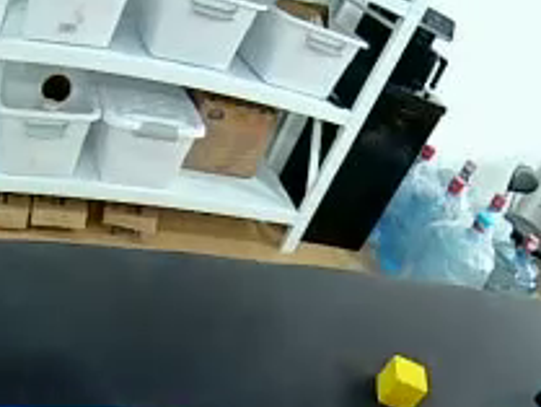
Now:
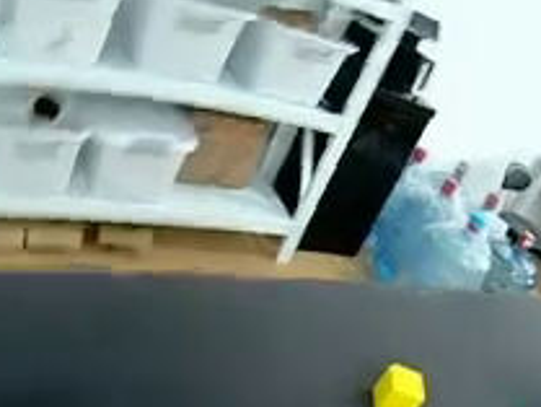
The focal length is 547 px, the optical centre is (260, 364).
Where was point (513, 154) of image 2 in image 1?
[521, 157]
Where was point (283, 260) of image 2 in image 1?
[287, 249]
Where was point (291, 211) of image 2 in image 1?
[296, 202]
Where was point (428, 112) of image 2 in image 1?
[439, 110]
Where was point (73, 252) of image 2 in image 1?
[78, 232]
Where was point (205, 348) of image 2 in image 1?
[212, 329]
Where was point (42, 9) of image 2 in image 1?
out of view
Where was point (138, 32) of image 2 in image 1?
[151, 17]
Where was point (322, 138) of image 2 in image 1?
[331, 130]
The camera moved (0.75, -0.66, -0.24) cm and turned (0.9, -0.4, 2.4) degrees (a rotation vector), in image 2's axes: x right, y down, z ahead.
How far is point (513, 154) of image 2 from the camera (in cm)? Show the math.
Match in image 1: (521, 157)
Lens distortion: too large to triangulate
Estimated depth: about 251.9 cm
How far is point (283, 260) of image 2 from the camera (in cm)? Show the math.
Match in image 1: (287, 249)
Lens distortion: small
With the camera's turn undone = (287, 249) rotated by (-0.9, 0.4, -2.4) degrees = (286, 257)
Shift in x = 286 - 283 = 3 px, too small to triangulate
Estimated depth: about 194.0 cm
